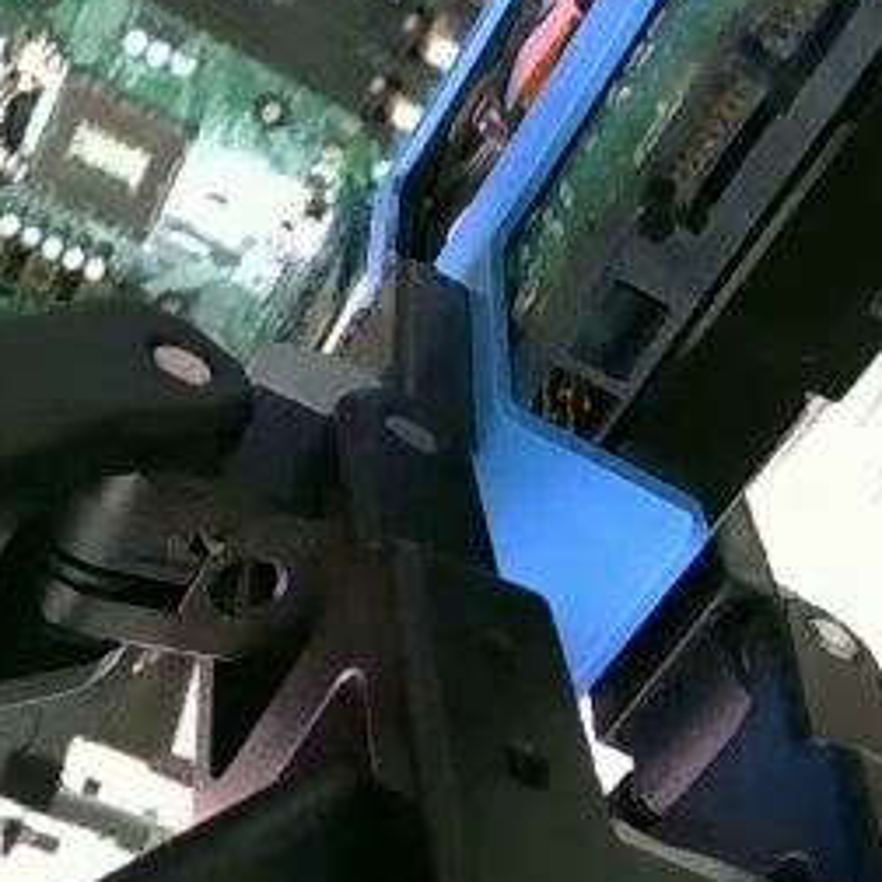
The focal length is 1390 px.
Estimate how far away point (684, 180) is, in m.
0.12
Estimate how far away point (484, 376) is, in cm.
13.3
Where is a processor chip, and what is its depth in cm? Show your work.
Position in the image: (113, 152)
Endpoints: (50, 126), (168, 185)
Size in the image = sqrt((168 - 50)^2 + (185 - 126)^2) = 132 px
Actual size ≈ 4.0 cm
Depth = focal length * actual size / size in the image = 1390 * 4.0 / 132 = 42.1 cm
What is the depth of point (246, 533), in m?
0.10
